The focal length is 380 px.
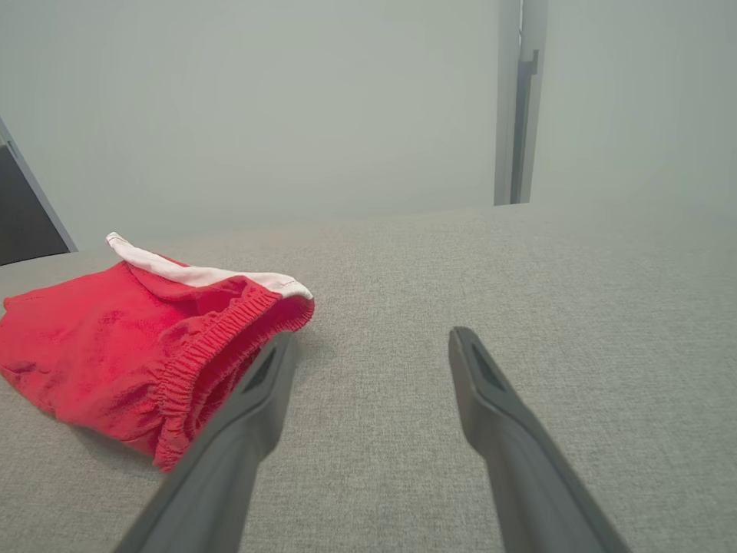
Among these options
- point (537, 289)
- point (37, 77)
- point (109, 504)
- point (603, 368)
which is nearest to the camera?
point (109, 504)

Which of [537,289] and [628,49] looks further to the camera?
[628,49]

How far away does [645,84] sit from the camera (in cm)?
61.8

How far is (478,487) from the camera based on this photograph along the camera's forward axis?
0.540 feet

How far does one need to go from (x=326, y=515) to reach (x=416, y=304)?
157 millimetres

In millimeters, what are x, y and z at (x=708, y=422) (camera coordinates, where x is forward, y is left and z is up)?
(178, -170, -72)

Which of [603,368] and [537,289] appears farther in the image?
[537,289]

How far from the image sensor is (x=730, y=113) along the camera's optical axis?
2.030 ft

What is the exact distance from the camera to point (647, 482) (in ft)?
0.515

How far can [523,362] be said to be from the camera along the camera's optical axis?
22.2 cm

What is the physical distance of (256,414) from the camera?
0.077 meters

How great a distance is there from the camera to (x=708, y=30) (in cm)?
57.0

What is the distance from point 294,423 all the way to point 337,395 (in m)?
0.029

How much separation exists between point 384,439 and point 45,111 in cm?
93.4

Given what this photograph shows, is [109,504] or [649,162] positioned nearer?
[109,504]

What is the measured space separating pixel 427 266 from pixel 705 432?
212mm

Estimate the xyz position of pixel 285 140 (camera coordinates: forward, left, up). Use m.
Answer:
(0.730, 0.157, 0.255)

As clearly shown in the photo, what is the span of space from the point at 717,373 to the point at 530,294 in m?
0.115

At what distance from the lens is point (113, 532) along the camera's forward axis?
6.64 inches

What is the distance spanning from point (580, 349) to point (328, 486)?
0.551ft

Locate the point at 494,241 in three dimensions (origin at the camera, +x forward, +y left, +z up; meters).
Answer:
(0.361, -0.119, 0.033)

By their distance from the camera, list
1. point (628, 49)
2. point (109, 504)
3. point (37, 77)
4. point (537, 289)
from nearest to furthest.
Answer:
point (109, 504)
point (537, 289)
point (628, 49)
point (37, 77)

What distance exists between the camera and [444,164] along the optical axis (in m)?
0.730
